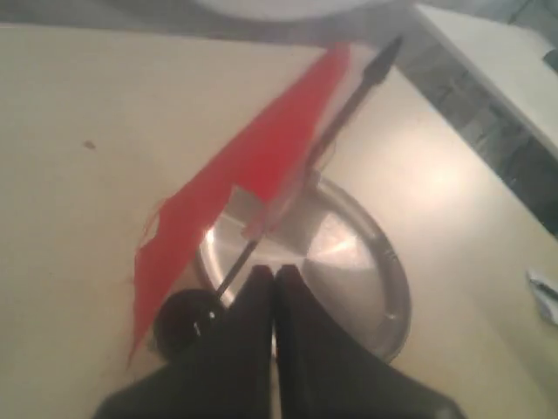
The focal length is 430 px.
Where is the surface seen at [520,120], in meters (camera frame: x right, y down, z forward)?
(0.830, -0.239, 1.478)

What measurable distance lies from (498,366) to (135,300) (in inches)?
17.68

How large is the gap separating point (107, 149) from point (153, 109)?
103 millimetres

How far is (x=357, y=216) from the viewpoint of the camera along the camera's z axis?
586mm

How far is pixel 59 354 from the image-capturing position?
314 mm

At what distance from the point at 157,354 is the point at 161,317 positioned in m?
0.030

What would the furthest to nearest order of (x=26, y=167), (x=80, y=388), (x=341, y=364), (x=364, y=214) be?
(x=364, y=214), (x=26, y=167), (x=80, y=388), (x=341, y=364)

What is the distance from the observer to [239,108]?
2.096ft

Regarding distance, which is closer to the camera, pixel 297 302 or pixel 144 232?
pixel 297 302

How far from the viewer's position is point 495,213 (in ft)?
2.703

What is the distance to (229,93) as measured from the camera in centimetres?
65.1

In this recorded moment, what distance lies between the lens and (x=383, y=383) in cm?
6.2

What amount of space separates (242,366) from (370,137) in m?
0.747

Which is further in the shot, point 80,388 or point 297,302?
point 80,388

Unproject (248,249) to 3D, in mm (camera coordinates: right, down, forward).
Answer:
(-31, 63, 458)

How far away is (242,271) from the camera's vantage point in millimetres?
435

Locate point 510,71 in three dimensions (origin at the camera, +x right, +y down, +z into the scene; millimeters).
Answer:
(959, -489, 1785)

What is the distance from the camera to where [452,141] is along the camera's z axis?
0.956 m

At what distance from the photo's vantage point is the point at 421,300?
1.805ft

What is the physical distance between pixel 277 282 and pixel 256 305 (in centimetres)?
1.3

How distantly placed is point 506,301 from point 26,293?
24.53 inches

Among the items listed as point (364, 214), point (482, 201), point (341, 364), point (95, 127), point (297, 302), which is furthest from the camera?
point (482, 201)

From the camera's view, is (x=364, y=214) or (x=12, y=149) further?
(x=364, y=214)
